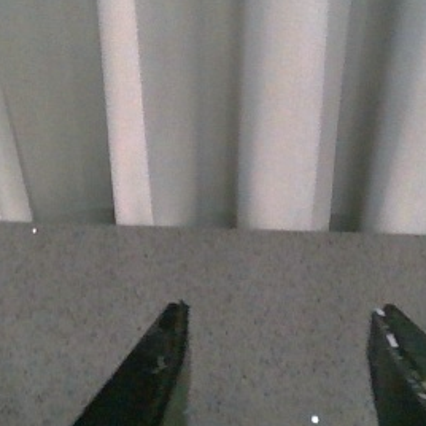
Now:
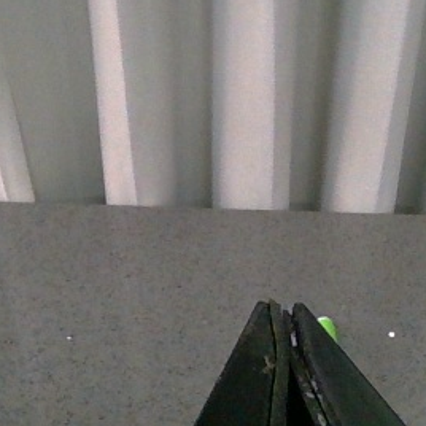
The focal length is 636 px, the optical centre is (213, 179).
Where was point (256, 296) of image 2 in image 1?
[304, 345]
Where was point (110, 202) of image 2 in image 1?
[121, 222]
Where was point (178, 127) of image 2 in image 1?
[201, 135]
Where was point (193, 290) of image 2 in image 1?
[227, 337]
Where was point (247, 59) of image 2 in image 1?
[289, 57]
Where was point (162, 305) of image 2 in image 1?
[193, 359]
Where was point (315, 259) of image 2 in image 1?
[368, 295]
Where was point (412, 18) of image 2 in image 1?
out of view
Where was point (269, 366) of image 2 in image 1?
on the gripper
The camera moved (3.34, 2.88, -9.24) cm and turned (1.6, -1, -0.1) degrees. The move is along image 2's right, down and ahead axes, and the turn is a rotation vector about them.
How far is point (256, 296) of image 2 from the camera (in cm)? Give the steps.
In image 1: (304, 345)
Lens distortion: small
Without the rotation = (304, 345) rotated by (-1.6, 1, 0.1) degrees = (316, 365)
Disparity in y = 365 − 296 = 69 px
Pixels from centre = 365 − 179 = 186 px
Depth = (focal length × move down − pixels from centre × move ahead) ÷ disparity = (636 × 2.88 − 186 × (-9.24)) ÷ 69 = (1831.68 − (-1718.64)) ÷ 69 = 3550.32 ÷ 69 = 51.5 cm
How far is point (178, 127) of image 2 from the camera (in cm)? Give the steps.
In image 1: (201, 135)
Lens distortion: small
Without the rotation = (201, 135) rotated by (-1.6, 1, 0.1) degrees = (212, 153)
Disparity in x = 212 − 178 = 34 px
Pixels from centre = 212 − 213 = -1 px
Depth = (focal length × move right − pixels from centre × move ahead) ÷ disparity = (636 × 3.34 − (-1) × (-9.24)) ÷ 34 = (2124.24 − 9.24) ÷ 34 = 2115 ÷ 34 = 62.2 cm
